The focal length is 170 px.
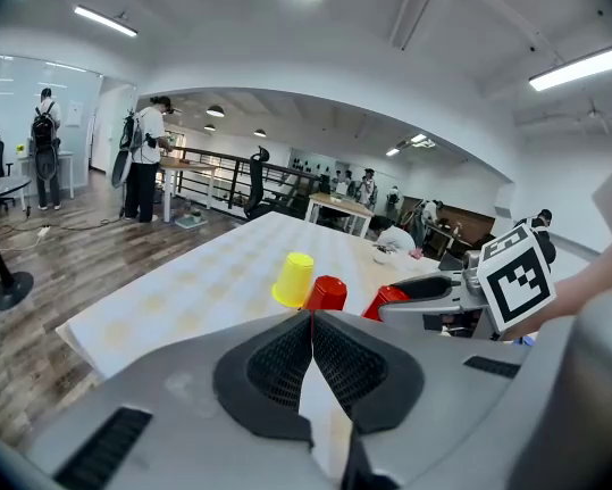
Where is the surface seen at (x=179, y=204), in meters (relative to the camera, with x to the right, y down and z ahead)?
(-2.161, -0.659, 2.507)

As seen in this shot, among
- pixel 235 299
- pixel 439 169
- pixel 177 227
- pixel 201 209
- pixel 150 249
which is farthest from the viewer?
pixel 439 169

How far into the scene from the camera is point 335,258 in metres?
0.517

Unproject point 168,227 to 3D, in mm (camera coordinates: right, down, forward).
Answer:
(-1697, -177, 1793)

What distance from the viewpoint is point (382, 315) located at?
19.5cm

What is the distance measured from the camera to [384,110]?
6.085 feet

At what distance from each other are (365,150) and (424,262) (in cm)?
464.7

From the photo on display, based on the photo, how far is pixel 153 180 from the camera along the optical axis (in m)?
1.555

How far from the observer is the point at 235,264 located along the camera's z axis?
13.86 inches

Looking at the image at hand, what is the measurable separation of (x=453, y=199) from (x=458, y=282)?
16.782 ft

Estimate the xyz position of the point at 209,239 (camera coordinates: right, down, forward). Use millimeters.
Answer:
(-1150, -52, 1899)

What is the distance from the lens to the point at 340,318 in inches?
3.48

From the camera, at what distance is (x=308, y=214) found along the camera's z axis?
6.691 feet

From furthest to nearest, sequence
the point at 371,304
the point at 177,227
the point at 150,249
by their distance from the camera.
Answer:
the point at 177,227, the point at 150,249, the point at 371,304

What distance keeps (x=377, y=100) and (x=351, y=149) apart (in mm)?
2614

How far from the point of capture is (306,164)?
15.178 feet

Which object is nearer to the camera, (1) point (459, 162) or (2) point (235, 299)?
(2) point (235, 299)

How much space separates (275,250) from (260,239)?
7.4 cm

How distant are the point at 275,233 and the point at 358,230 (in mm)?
3715

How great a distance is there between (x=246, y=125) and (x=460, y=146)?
519.8 centimetres

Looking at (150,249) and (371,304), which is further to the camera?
(150,249)

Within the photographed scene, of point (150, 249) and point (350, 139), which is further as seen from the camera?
point (350, 139)

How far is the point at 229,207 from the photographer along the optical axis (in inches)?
108.48
